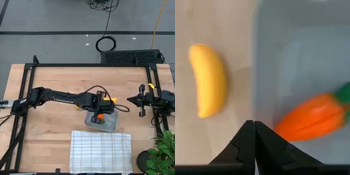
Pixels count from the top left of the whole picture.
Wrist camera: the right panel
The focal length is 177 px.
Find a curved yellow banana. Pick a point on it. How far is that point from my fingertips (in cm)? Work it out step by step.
Where the fingertips would meet: at (255, 130), depth ≈ 11.0 cm
Curved yellow banana: at (208, 79), depth ≈ 20.1 cm
Ahead = object depth - fingertip depth = 20.1 - 11.0 = 9.1 cm
Right of the fingertips ≈ -4.6 cm
Down from the fingertips ≈ -4.2 cm
Total distance = √(ahead² + right² + down²) = √(9.1² + (-4.6)² + (-4.2)²) = 11.0 cm
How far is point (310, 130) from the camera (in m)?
0.161
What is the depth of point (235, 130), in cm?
22.4
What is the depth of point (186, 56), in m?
0.243
